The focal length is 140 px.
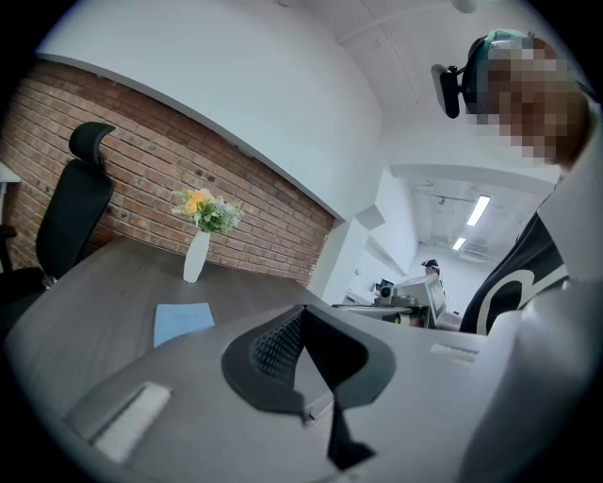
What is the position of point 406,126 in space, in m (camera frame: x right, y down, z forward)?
(1.150, -1.230, 1.111)

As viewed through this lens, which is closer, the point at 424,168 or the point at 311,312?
the point at 311,312

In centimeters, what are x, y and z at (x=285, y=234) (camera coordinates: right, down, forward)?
(-12.1, -2.7, 103.7)

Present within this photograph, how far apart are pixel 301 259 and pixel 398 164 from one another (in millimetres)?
1280

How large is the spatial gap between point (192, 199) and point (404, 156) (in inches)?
65.20

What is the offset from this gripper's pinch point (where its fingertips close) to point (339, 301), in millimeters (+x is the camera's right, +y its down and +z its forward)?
(395, 634, 1326)

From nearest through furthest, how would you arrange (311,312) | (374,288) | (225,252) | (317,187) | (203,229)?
(311,312)
(203,229)
(225,252)
(317,187)
(374,288)

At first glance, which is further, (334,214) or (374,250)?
(374,250)

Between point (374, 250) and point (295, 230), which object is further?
point (374, 250)

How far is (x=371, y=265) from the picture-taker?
2.340 m

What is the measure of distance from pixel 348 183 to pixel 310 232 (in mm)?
535

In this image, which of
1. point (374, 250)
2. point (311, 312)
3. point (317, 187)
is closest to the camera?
point (311, 312)

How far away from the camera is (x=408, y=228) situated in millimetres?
2734

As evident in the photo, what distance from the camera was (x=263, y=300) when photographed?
0.612 meters

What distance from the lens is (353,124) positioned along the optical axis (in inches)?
40.96

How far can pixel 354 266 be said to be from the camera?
4.756 ft

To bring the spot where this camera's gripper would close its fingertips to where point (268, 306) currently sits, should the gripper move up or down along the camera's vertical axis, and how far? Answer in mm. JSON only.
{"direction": "down", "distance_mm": 248}

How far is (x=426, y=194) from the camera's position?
2275 mm

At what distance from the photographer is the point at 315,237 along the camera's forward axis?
1.239m

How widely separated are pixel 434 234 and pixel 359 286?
11.413 feet

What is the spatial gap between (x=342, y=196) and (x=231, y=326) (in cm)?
113.2

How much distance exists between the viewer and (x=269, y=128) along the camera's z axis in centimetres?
64.9

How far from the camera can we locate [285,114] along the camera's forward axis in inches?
26.57

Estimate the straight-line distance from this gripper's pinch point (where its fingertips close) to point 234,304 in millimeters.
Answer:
496

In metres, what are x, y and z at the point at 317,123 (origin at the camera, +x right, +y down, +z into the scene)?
(0.107, -0.795, 0.820)

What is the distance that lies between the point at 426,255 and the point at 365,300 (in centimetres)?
378.8

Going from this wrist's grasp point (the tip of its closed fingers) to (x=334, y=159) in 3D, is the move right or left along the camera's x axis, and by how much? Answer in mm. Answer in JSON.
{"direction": "right", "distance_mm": 232}
